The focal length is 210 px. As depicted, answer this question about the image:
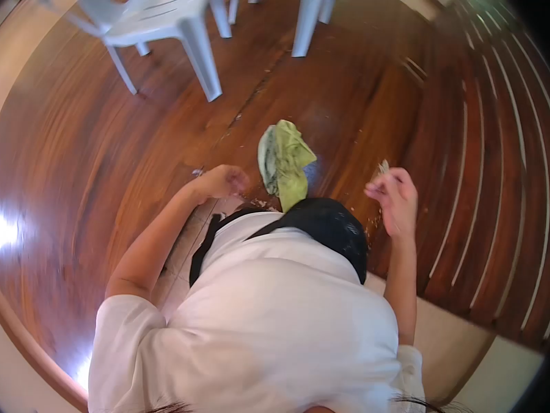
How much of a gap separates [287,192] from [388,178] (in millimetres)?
487

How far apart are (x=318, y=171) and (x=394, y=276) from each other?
0.591 meters

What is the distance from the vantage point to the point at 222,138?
799 mm

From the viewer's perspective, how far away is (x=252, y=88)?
2.681 ft

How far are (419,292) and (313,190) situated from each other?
1.793 ft

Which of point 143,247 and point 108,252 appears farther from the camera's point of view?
point 108,252

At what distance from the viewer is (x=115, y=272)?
25.9 centimetres

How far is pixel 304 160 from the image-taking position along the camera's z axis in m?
0.829

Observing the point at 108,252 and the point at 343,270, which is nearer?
the point at 343,270

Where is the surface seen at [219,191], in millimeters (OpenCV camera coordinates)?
(-103, -27, 384)

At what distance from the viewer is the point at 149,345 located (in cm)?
13.4

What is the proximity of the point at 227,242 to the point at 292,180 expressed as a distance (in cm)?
47.5

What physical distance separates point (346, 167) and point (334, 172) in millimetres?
72

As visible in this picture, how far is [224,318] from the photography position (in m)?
0.156

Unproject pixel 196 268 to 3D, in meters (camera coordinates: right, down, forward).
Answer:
(-0.138, 0.110, 0.347)

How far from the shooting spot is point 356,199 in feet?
2.895

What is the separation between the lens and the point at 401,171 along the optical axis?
322mm

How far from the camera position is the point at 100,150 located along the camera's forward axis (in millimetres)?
708

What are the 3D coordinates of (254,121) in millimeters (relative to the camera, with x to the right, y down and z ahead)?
(-78, -345, 810)

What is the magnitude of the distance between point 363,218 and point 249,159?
1.809 feet
